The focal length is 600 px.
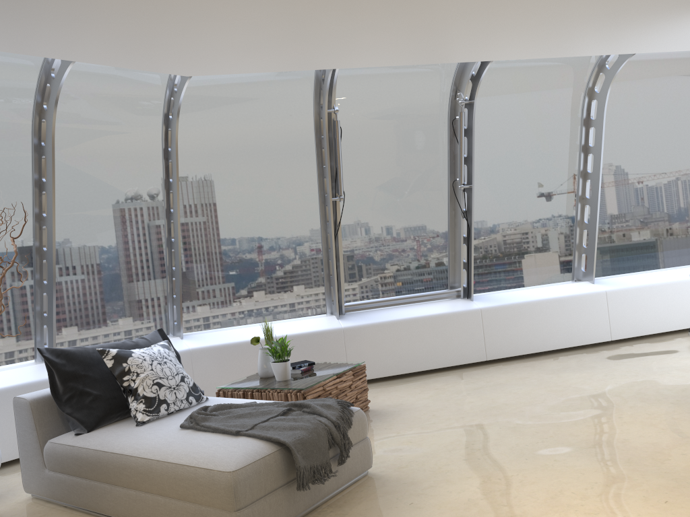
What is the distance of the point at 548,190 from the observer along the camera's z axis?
22.6 ft

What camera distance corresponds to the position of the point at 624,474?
327cm

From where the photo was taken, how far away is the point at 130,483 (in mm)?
3265

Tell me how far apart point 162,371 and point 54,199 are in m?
1.94

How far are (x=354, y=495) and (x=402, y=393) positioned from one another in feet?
7.64

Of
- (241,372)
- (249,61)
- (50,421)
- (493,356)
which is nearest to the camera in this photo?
(50,421)

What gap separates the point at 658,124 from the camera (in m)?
7.00

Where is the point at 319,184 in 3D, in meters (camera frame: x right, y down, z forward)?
(-0.26, -0.77, 6.23)

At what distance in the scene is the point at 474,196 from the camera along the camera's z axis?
20.9ft

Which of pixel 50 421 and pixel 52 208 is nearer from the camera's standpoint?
pixel 50 421

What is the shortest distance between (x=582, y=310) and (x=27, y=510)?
5639 millimetres

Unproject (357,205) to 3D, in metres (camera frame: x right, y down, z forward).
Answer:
(0.13, -0.57, 6.43)

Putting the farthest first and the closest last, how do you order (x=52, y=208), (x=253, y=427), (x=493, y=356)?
(x=493, y=356), (x=52, y=208), (x=253, y=427)

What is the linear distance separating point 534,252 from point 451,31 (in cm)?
346

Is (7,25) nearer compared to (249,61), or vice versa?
(7,25)

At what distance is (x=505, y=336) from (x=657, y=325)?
1904mm

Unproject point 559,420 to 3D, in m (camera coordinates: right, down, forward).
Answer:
(1.56, 1.17, 4.33)

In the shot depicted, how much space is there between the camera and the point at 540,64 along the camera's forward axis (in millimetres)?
6244

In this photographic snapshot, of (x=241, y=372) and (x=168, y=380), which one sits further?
(x=241, y=372)

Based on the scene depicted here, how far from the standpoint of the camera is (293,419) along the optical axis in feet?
11.1

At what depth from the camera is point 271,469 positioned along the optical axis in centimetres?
300

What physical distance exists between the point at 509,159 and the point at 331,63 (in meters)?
2.78

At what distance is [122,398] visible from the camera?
3.95 m
